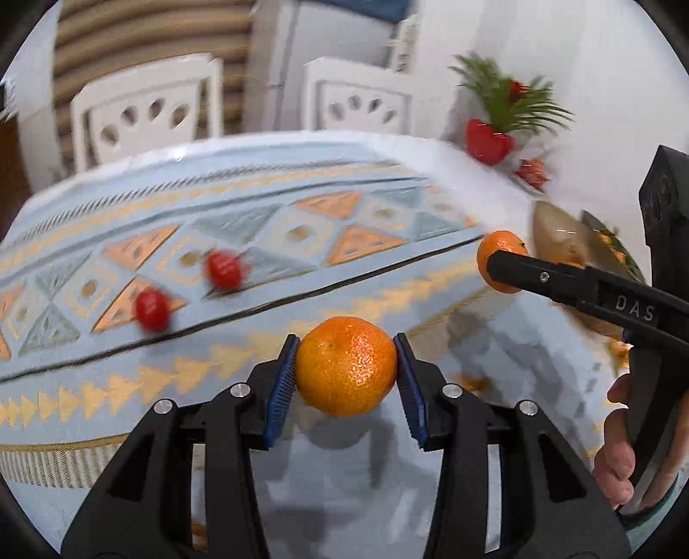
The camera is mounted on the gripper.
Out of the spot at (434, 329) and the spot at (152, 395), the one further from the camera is the spot at (434, 329).
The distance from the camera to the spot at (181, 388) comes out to 124 mm.
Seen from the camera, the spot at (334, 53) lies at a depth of 803 mm.
